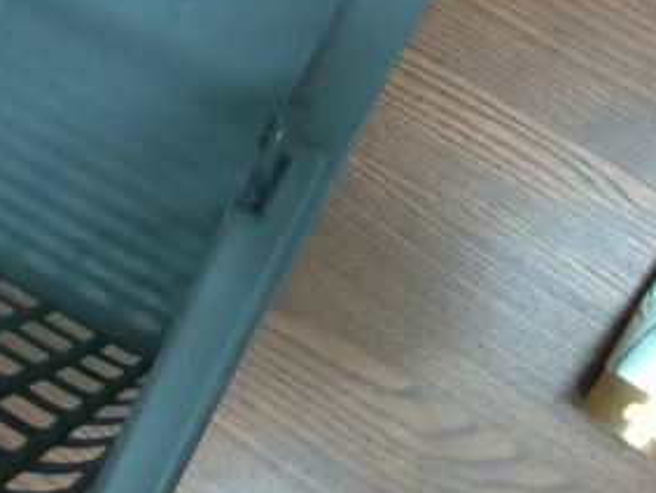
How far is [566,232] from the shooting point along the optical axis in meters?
0.422

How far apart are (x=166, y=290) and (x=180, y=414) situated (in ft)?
0.964

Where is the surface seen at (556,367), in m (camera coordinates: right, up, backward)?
(0.127, -0.067, -0.424)

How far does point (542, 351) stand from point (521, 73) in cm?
15.6

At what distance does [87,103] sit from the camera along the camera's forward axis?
17.81 inches

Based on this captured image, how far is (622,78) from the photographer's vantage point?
16.39 inches

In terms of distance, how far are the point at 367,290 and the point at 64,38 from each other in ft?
0.779

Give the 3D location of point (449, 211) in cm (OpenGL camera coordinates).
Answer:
(6.9, 2.0, -43.0)

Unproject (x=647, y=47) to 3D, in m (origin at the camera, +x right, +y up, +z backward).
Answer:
(0.178, 0.110, -0.414)

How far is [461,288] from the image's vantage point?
1.409 feet

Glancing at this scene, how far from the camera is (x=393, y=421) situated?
0.436m

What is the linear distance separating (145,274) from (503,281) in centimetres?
20.7

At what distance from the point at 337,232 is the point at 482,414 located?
131 millimetres

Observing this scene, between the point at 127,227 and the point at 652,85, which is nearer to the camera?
the point at 652,85

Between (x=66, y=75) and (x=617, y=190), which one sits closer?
(x=617, y=190)

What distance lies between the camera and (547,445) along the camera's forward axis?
425 millimetres

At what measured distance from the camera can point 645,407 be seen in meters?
0.376

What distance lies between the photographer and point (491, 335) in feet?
1.404

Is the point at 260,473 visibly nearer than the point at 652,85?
No

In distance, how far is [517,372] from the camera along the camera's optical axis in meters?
0.426

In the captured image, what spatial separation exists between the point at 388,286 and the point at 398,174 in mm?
64
